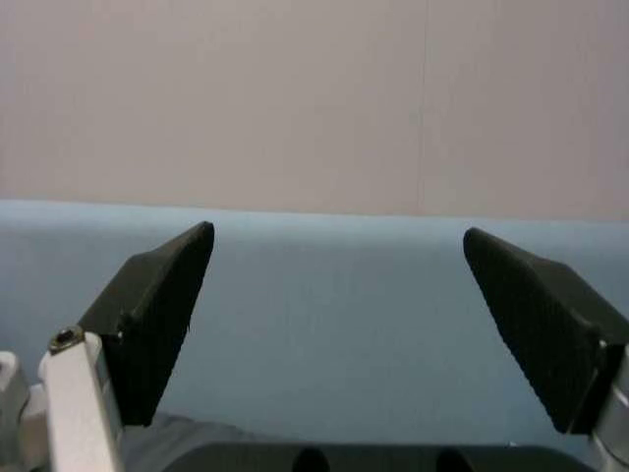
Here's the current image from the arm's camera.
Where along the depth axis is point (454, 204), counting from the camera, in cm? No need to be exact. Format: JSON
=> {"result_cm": 69}
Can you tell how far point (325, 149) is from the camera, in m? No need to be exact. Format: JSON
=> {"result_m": 0.71}
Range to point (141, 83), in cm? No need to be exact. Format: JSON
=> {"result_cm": 72}
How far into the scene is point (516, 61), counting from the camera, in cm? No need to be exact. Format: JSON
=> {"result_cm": 64}
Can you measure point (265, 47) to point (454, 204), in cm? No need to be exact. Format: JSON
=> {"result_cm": 48}
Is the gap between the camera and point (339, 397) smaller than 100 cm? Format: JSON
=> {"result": true}
